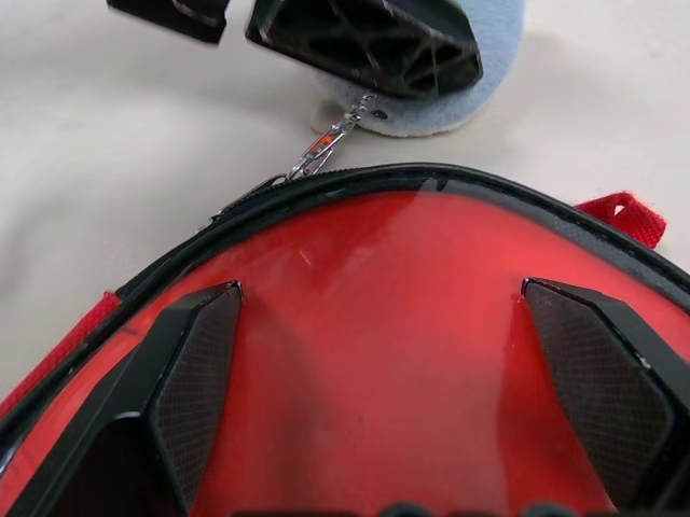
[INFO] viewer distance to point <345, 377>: 9.5 centimeters.
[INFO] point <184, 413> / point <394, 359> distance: 4.8 centimeters.
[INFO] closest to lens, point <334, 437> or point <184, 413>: Point <184, 413>.
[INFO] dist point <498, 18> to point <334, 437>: 12.5 centimeters.
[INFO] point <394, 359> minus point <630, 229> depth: -3.4 centimeters.
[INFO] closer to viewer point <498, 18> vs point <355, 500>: Point <355, 500>.
